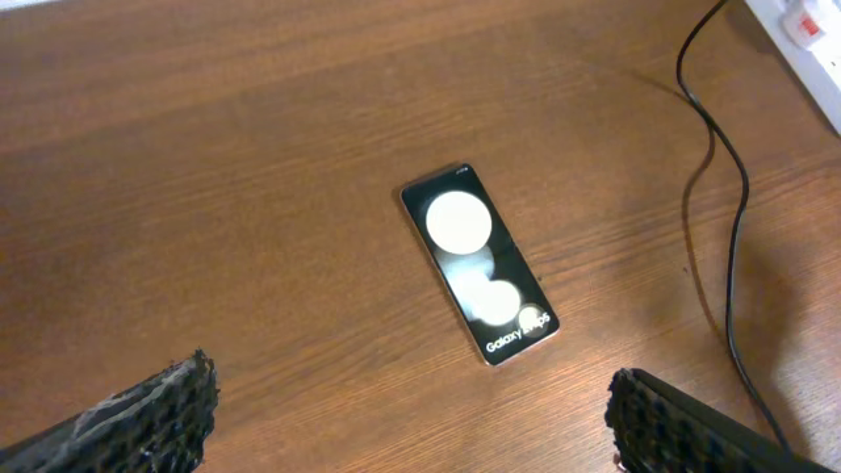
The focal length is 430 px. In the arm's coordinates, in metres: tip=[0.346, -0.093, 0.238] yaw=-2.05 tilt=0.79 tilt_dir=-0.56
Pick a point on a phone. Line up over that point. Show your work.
Phone: pixel (513, 321)
Where the gripper would land: (393, 386)
Error right in the image ≈ 0.095 m
Error up in the image ≈ 0.051 m
Image right, in the arm's axes = (cos(yaw), sin(yaw)) = (cos(-2.05), sin(-2.05)) = (-0.461, -0.887)
Image up, in the arm's axes = (-sin(yaw), cos(yaw)) = (0.887, -0.461)
Move = error right * image right + error up * image up = 0.095 * (-0.461, -0.887) + 0.051 * (0.887, -0.461) = (0.001, -0.108) m
Target = tip + move = (0.346, -0.093) + (0.001, -0.108) = (0.347, -0.201) m
Distance to move = sqrt(0.001^2 + (-0.108)^2) = 0.108 m
Lined up to begin with (within 0.02 m)? 0.108 >= 0.02, so no
